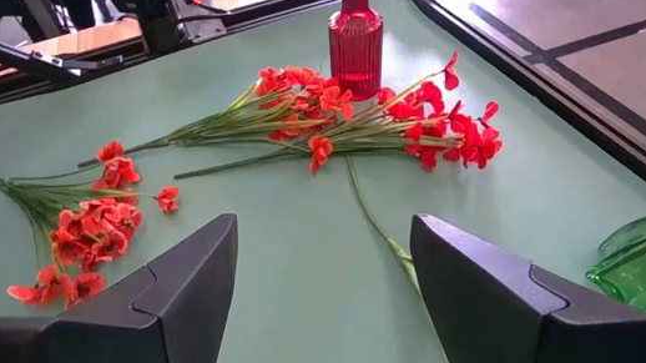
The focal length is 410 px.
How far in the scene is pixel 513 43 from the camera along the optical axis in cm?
200.2

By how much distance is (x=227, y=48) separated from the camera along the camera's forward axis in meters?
0.576

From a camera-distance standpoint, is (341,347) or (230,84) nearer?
(341,347)

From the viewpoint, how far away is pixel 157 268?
0.072 m

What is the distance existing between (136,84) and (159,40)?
0.072 m

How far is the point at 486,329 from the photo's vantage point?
0.249ft

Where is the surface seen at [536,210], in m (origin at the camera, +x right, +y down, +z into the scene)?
(0.187, 0.025, 0.368)

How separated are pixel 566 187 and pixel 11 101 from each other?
2.242 ft

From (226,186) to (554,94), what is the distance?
0.363 m

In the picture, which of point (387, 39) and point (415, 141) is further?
point (387, 39)

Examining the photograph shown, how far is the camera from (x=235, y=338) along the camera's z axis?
310mm

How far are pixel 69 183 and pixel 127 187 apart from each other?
0.234ft

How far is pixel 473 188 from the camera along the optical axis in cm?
38.7

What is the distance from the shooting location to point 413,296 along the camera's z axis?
0.323 meters

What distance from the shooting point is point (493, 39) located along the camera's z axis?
1.714 ft

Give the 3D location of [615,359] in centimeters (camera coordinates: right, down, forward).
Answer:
(3.5, 2.1, 5.1)

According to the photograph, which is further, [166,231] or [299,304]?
[166,231]

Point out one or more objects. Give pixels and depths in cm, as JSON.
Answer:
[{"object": "red vase", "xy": [354, 38], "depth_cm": 42.8}]
